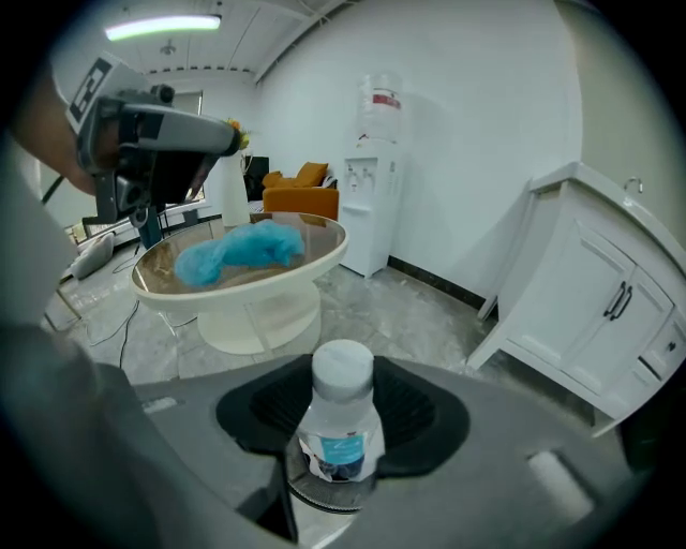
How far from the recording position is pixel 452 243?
899 mm

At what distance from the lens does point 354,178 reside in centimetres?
92.1

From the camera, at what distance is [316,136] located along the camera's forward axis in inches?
55.51

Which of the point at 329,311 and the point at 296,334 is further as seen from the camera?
the point at 329,311

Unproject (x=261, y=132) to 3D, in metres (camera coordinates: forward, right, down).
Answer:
(2.307, -1.619, -2.733)

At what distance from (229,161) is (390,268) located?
1.206 metres

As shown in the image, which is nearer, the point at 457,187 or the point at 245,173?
the point at 457,187

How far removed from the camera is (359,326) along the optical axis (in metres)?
0.758

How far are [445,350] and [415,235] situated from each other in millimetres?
762

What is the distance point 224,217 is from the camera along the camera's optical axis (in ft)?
1.459

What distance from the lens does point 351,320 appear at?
2.596ft

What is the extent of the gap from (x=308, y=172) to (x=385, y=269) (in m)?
1.238

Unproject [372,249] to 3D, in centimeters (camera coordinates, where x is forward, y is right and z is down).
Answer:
(103.6, 17.8, -16.2)

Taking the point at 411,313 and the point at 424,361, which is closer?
the point at 424,361

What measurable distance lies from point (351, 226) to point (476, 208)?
77.9cm

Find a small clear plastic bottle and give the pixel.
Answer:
[340, 430]

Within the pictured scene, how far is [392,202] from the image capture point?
99.3cm

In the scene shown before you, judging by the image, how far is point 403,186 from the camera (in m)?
1.008
